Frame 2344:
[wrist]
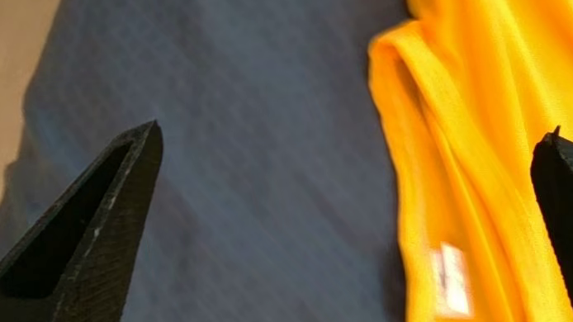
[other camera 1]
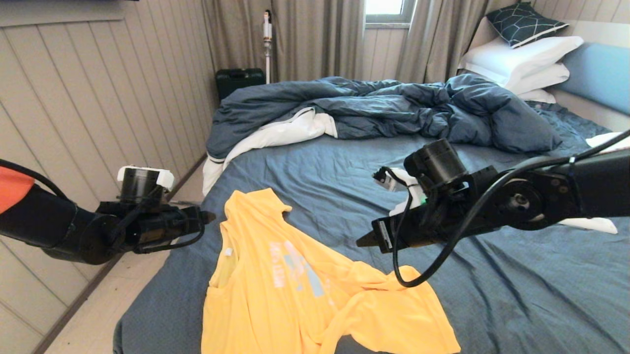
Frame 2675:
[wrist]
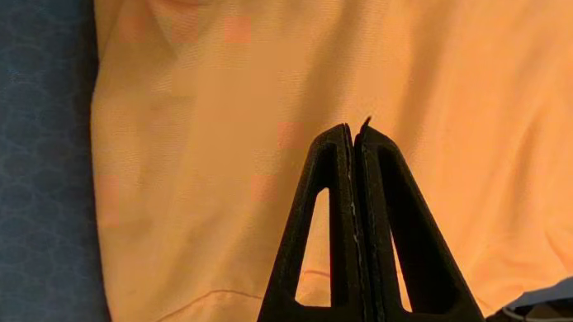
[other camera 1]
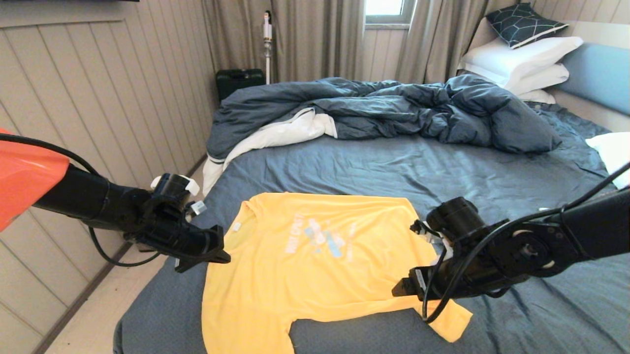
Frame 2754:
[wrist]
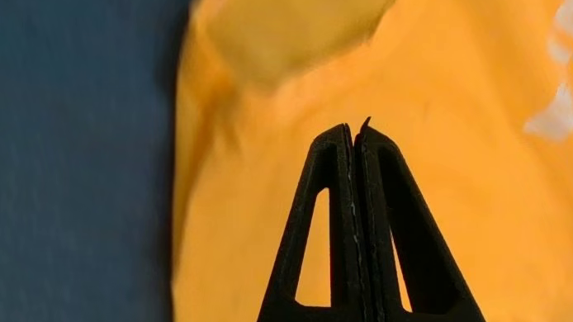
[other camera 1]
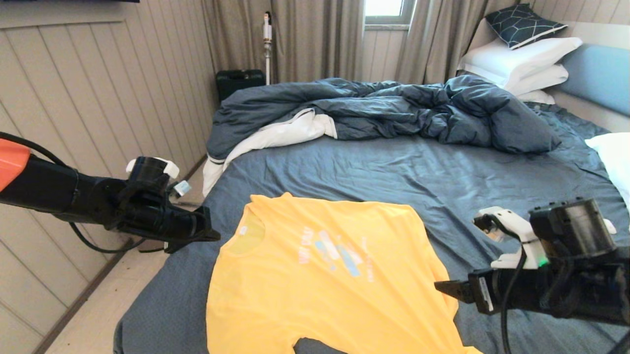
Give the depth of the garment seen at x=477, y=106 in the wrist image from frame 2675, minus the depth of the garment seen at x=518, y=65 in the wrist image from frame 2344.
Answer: -3.3 cm.
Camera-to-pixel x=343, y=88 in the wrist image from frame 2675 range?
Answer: 14.6 cm.
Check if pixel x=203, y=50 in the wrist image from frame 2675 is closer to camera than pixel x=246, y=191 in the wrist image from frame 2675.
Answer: Yes.
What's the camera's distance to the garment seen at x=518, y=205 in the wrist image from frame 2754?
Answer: 28.1 cm.
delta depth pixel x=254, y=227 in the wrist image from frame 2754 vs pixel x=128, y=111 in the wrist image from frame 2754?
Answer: 2.8 cm.
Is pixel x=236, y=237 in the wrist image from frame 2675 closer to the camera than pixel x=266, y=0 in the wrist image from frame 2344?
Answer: Yes.
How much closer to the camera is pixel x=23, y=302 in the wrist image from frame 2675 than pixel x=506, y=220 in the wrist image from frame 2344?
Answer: 4.5 cm.
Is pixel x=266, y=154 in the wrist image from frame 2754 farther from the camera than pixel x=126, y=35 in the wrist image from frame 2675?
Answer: Yes.
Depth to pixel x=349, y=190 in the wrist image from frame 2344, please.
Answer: 21.9 cm.
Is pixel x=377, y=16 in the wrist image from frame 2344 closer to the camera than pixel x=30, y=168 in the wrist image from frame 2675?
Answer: No.
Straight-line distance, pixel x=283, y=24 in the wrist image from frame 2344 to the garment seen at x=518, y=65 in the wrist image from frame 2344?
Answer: 9.7 cm.
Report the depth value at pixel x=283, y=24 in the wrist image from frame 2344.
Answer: 22.2 cm.
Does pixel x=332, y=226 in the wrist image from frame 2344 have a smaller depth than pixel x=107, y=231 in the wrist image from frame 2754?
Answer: No.
